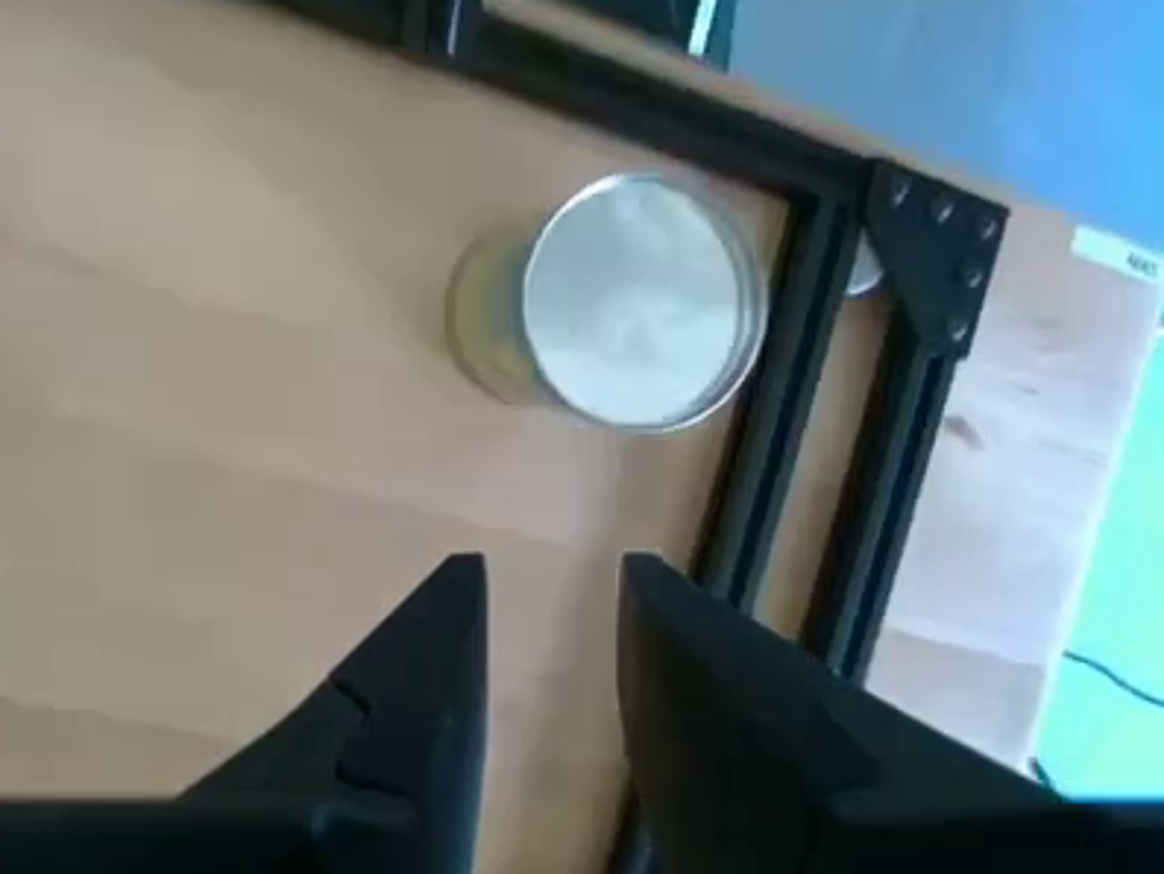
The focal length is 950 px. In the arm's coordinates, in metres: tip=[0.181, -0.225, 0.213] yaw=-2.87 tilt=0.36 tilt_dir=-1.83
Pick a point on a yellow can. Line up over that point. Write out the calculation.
Yellow can: pixel (628, 306)
Where the gripper would land: (377, 450)
Gap right in the image: about 0.055 m
Gap up in the image: about 0.043 m
Image right, in the arm's axes = (cos(yaw), sin(yaw)) = (cos(-2.87), sin(-2.87)) = (-0.963, -0.268)
Image up, in the arm's axes = (-sin(yaw), cos(yaw)) = (0.268, -0.963)
Move = gap right * image right + gap up * image up = 0.055 * (-0.963, -0.268) + 0.043 * (0.268, -0.963) = (-0.041, -0.056) m
New position = tip + move = (0.181, -0.225) + (-0.041, -0.056) = (0.140, -0.281) m
Distance to move = sqrt((-0.041)^2 + (-0.056)^2) = 0.069 m
Lined up before the move (within 0.02 m)? 0.069 >= 0.02, so no
